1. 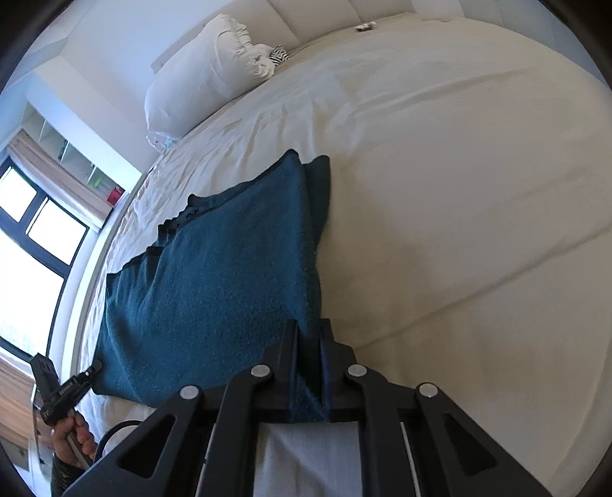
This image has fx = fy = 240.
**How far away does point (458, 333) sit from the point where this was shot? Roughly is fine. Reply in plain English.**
About 105 millimeters from the camera.

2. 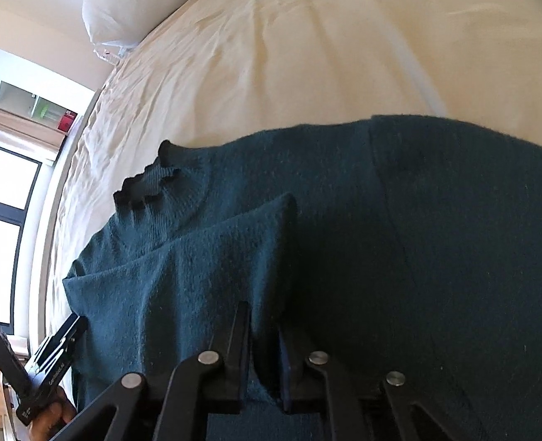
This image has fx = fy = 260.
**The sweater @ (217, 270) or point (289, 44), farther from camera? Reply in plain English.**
It would be point (289, 44).

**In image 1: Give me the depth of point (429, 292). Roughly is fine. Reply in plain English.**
Depth: 126 millimeters.

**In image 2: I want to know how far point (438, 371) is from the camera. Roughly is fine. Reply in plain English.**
80 millimeters.

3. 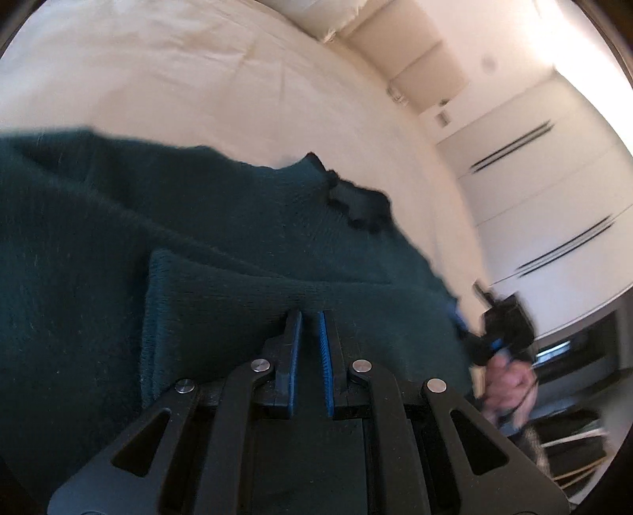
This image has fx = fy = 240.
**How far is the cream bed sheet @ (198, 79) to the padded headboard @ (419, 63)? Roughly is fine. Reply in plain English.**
Approximately 1852 millimeters.

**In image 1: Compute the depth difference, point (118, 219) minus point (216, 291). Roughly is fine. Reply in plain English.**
1042 millimeters behind.

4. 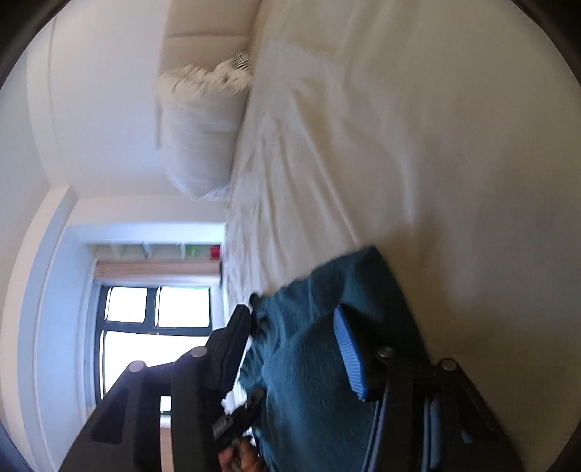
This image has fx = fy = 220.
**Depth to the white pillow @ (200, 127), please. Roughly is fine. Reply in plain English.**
Depth: 759 millimeters.

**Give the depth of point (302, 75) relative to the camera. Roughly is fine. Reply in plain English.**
The depth is 195 millimeters.

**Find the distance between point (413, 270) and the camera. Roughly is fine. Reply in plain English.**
About 81 millimeters.

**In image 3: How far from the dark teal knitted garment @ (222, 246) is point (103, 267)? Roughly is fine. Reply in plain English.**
Just about 55 millimeters.

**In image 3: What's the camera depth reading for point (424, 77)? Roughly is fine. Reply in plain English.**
I'd estimate 1334 millimeters.

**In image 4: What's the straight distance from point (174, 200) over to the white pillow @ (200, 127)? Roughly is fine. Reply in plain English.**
Somewhere around 1388 millimeters.

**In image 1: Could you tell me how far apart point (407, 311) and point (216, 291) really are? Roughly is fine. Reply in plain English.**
About 154 millimeters apart.

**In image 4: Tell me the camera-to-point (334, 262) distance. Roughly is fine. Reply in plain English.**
Approximately 129 millimeters.

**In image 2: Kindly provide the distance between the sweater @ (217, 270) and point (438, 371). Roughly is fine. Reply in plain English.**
Somewhere around 125 millimeters.

